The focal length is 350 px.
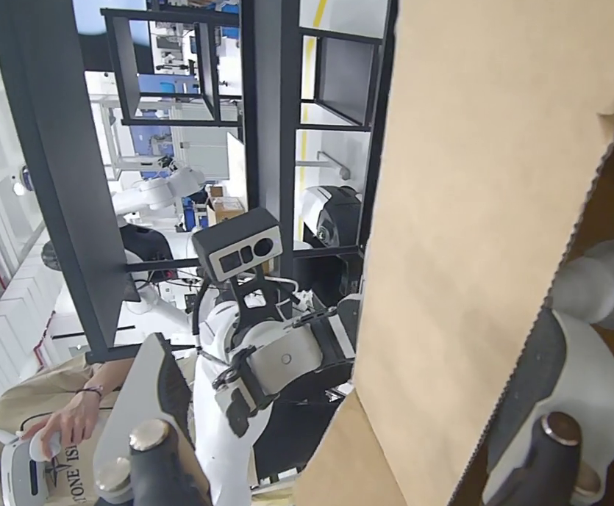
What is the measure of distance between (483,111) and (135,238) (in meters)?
1.430

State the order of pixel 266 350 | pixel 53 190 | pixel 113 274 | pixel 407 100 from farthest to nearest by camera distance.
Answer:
pixel 113 274
pixel 53 190
pixel 266 350
pixel 407 100

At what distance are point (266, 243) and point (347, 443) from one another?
0.165 metres

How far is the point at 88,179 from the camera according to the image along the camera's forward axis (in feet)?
2.222

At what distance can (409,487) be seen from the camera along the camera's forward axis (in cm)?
16.4

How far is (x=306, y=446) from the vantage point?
0.890 meters

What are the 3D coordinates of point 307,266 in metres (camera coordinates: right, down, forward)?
(-0.007, 0.081, 1.461)

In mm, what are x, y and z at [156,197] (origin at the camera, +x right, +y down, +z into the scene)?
(-549, -180, 1405)

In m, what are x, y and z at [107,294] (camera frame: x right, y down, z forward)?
(-0.363, 0.085, 0.692)

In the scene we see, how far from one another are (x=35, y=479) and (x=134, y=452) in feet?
3.162

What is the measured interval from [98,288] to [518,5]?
698 mm

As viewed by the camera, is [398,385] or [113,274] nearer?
[398,385]

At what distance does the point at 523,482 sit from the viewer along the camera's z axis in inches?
2.19

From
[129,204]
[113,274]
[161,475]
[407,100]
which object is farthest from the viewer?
[129,204]

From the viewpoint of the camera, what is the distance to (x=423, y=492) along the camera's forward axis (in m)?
0.151

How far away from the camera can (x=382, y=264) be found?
185mm

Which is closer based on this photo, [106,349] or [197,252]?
[197,252]

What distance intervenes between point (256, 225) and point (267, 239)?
0.047ft

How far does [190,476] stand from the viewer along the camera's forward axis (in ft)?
0.231

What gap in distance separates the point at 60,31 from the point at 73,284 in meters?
0.393

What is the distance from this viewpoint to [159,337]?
0.114 m

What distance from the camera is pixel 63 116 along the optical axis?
0.592 metres

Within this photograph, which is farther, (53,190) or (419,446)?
(53,190)
